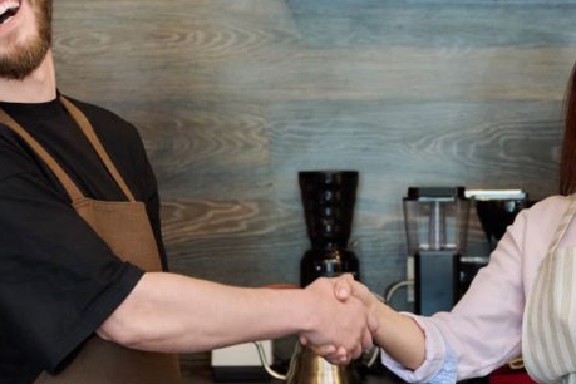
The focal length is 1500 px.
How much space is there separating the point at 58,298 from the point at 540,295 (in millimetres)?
782

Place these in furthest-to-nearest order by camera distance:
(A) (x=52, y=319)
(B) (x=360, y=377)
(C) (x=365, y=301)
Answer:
(B) (x=360, y=377)
(C) (x=365, y=301)
(A) (x=52, y=319)

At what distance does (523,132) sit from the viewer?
3386 millimetres

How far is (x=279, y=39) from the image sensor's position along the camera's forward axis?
3.40 m

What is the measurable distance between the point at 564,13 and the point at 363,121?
0.51 meters

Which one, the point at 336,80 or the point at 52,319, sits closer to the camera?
the point at 52,319

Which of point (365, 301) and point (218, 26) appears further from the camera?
point (218, 26)

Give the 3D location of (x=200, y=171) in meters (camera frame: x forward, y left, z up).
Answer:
(3.41, 0.20, 0.05)

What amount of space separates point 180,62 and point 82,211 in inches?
51.2

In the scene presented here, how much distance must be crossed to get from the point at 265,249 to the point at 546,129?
2.27 ft

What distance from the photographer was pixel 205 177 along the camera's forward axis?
3.41 m

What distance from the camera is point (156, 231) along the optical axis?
241 centimetres

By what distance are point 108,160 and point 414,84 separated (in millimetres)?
1257

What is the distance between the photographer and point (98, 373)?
6.86 ft

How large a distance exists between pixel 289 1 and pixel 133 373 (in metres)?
1.46

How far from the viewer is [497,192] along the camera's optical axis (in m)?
3.17

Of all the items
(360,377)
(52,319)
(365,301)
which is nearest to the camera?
(52,319)

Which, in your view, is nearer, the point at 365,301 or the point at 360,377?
the point at 365,301

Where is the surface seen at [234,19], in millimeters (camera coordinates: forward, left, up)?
(3398, 121, 389)

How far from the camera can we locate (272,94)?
340cm

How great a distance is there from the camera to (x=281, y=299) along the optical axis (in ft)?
7.12

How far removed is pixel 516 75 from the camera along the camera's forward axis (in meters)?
3.39

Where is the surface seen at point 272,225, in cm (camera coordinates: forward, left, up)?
(341, 3, -8)
